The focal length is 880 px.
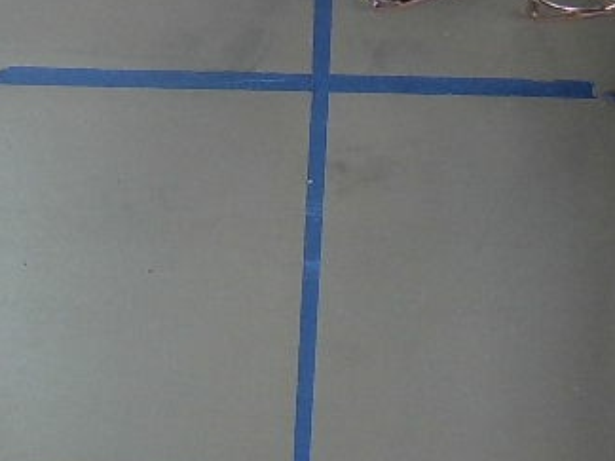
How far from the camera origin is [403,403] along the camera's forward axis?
0.530 meters

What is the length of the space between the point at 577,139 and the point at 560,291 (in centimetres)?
8.8

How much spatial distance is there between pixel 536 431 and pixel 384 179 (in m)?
0.178

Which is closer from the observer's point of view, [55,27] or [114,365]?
[55,27]

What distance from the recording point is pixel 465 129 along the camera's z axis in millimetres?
504

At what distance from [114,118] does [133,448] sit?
0.640 feet

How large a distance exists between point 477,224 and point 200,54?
18.6 centimetres

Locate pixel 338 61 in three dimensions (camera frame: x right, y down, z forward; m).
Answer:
(0.017, -0.094, 0.489)

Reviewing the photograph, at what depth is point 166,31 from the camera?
0.475 metres

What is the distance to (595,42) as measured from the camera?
504mm

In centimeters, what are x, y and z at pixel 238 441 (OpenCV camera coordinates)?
(-4.1, 12.5, 52.3)

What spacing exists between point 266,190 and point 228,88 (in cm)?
6.2

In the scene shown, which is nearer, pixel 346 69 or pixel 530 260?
pixel 346 69

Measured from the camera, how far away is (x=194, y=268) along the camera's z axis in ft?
1.644

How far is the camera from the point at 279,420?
1.716 ft

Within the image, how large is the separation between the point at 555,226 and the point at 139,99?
248mm

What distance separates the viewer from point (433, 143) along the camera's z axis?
0.504 meters

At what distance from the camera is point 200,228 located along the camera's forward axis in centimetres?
49.7

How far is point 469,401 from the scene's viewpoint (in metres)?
0.534

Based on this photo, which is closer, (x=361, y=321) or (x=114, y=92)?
(x=114, y=92)

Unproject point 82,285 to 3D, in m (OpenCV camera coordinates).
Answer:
(-0.129, 0.032, 0.495)
